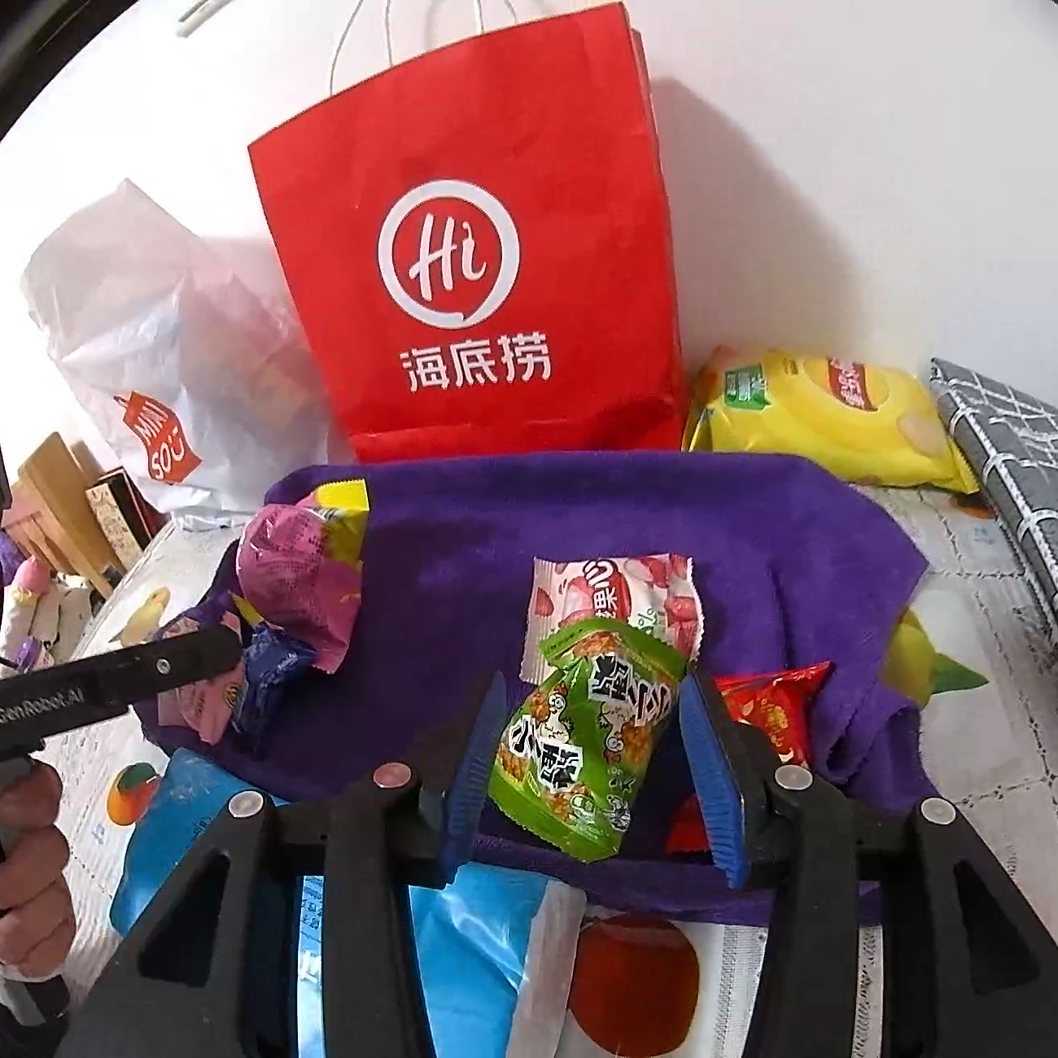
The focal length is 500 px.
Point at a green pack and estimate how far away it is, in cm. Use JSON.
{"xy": [575, 751], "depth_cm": 13.7}
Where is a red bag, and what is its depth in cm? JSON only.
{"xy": [467, 215], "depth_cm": 20.1}
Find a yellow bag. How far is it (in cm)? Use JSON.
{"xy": [869, 424], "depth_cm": 26.0}
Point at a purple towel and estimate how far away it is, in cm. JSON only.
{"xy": [806, 574], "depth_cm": 20.0}
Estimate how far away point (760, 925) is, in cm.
11.9
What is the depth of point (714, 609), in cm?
21.5
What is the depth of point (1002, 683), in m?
0.16
